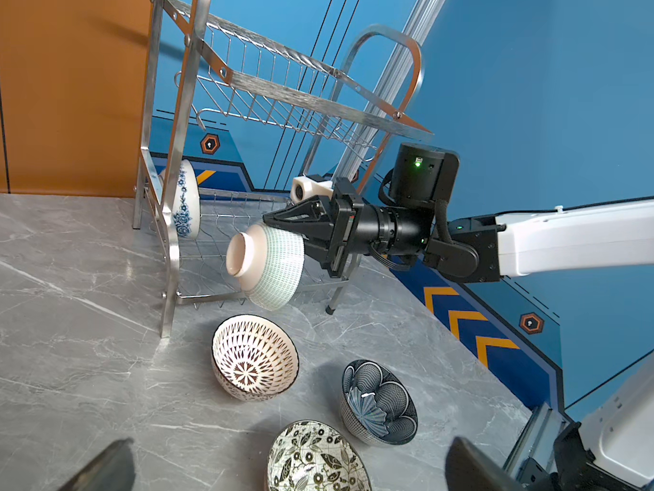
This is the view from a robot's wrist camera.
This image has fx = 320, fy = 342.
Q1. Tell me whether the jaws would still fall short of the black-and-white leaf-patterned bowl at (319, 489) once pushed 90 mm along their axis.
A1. yes

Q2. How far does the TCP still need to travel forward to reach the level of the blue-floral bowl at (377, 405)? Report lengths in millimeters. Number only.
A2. 273

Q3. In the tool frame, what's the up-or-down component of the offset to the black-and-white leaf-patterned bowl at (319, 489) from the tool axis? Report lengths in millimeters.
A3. down by 270

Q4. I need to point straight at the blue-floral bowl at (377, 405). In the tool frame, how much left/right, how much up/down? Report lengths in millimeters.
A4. right by 123, down by 282

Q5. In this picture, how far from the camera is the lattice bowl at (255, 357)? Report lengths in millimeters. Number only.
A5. 443

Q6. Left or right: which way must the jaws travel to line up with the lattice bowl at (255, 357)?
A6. left

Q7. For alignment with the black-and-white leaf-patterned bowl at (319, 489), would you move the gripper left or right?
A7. right

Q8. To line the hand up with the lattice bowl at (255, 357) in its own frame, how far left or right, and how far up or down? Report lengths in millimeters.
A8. left by 50, down by 208

